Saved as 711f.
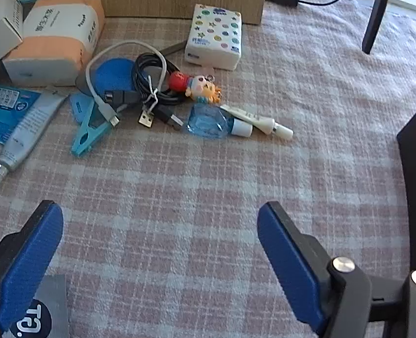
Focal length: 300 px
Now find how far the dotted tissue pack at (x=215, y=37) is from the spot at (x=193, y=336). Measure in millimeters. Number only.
244
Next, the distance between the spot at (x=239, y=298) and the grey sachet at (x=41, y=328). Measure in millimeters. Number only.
135
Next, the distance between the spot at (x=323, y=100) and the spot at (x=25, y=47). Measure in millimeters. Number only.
279
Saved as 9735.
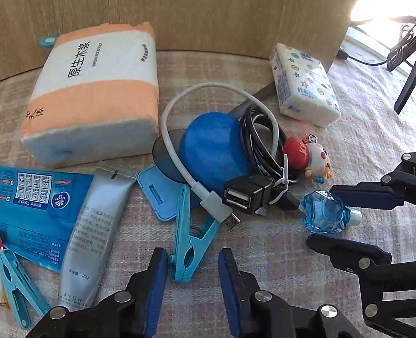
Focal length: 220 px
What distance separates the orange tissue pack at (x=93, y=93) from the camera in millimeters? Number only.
99
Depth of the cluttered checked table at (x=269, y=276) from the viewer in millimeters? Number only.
117
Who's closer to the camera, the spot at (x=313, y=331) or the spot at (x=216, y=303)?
spot at (x=313, y=331)
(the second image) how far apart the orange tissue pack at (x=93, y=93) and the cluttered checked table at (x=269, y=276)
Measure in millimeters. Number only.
143
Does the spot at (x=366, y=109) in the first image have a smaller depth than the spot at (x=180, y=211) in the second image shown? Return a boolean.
False
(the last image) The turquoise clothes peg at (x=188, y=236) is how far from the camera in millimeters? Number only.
104
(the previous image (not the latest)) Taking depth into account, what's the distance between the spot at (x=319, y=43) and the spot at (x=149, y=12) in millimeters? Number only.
194
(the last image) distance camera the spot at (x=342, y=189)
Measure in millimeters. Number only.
121
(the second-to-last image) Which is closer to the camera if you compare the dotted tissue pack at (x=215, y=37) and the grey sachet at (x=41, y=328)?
grey sachet
